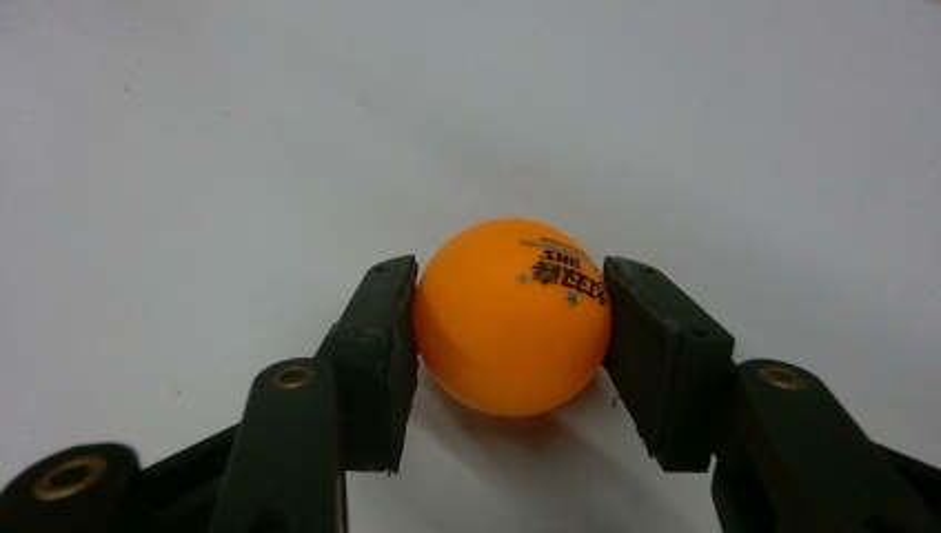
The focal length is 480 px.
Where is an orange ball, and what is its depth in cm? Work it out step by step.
Location: (511, 296)
Edges: (413, 317), (609, 317)
Size in the image = 609 − 413 = 196 px
True size ≈ 3.2 cm
Depth = focal length × true size ÷ size in the image = 480 × 3.2 ÷ 196 = 7.8 cm
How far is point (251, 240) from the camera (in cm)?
13.0
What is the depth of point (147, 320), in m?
0.122
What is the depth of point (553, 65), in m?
0.153
